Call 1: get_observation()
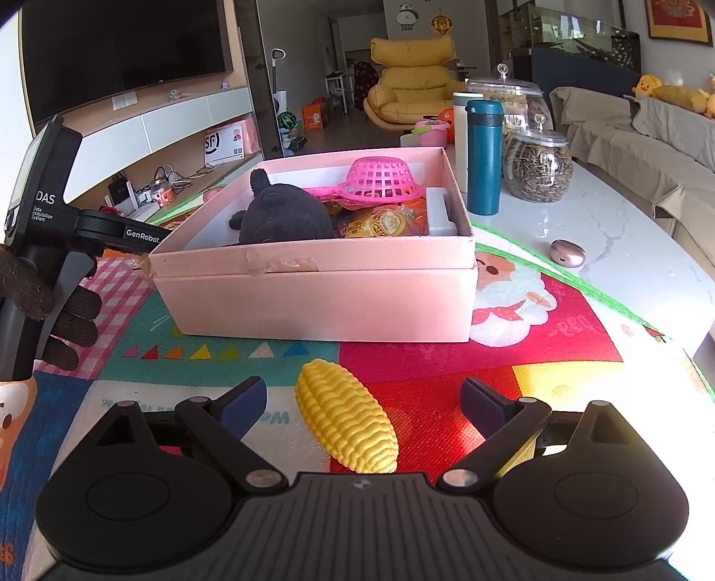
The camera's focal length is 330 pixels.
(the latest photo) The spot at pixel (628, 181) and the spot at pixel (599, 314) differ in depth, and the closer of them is the spot at pixel (599, 314).
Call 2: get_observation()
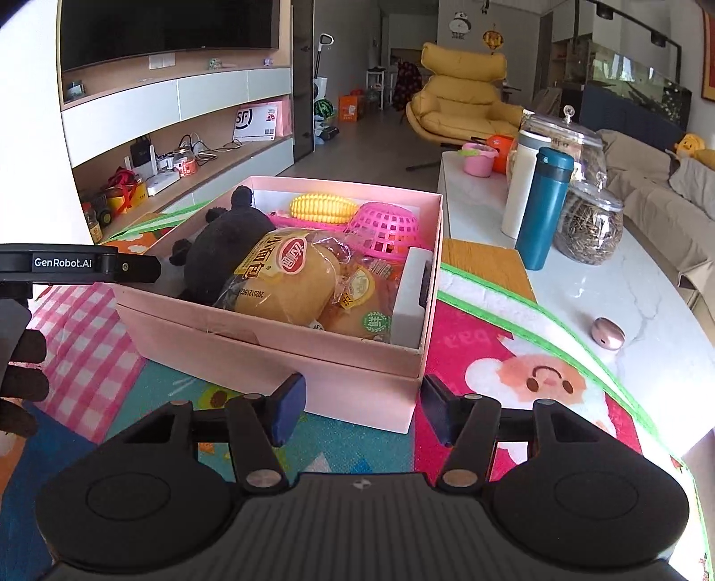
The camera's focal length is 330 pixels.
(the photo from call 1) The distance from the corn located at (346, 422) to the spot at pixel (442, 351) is 8.9 cm.
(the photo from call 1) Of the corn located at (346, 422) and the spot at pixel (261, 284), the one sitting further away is the spot at pixel (261, 284).
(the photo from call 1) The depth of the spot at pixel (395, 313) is 17.9 cm.
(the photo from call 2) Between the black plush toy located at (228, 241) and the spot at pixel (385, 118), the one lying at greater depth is the spot at pixel (385, 118).
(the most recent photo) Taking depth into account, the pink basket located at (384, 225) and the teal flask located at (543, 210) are 37.6 cm apart.
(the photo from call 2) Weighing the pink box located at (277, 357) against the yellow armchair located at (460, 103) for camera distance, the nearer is the pink box.
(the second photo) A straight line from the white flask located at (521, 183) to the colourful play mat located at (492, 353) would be 48.4 cm long.
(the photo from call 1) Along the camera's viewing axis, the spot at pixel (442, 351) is 18.3 cm out.
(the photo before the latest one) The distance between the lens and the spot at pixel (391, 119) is 176.6 cm.
